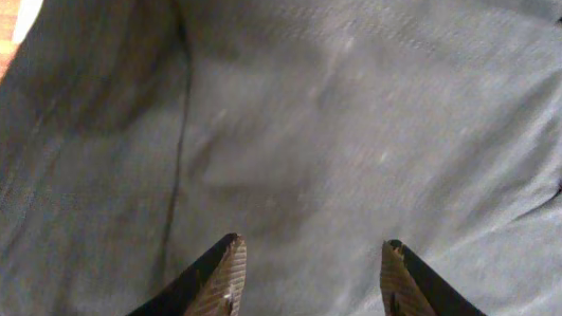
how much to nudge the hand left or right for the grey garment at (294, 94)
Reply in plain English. For the grey garment at (294, 94): 0.7 centimetres left.
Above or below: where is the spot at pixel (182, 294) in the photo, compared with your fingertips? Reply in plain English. In the photo, the spot at pixel (182, 294) is below the fingertips.
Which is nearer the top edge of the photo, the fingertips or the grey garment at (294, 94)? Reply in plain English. The grey garment at (294, 94) is nearer the top of the photo than the fingertips.
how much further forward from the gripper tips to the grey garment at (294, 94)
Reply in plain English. Something like 5.1 centimetres.
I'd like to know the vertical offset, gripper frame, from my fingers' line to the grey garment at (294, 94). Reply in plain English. It's 2.8 centimetres up.
